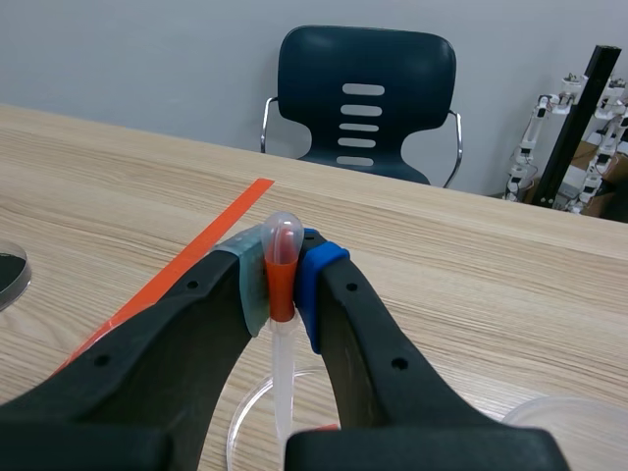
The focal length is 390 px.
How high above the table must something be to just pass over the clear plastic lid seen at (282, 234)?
around 0.150 m
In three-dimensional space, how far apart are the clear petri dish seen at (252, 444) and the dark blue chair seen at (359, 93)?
around 0.964 m
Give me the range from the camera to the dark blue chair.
around 1.022 m
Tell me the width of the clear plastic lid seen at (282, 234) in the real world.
around 0.012 m
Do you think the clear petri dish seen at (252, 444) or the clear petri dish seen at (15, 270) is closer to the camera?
the clear petri dish seen at (252, 444)
